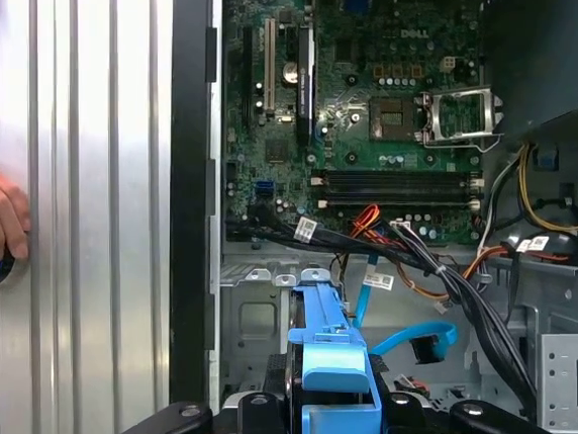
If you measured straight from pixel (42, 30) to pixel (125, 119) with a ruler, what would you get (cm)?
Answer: I'd say 12.3 centimetres.
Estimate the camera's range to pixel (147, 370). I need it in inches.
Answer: Maybe 15.7 inches.
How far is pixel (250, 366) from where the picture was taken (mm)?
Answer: That's 391 millimetres.
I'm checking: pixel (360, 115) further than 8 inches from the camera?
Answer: yes
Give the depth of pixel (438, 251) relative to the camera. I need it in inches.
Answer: 15.1 inches.
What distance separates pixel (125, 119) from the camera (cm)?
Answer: 40.4 centimetres, roughly.
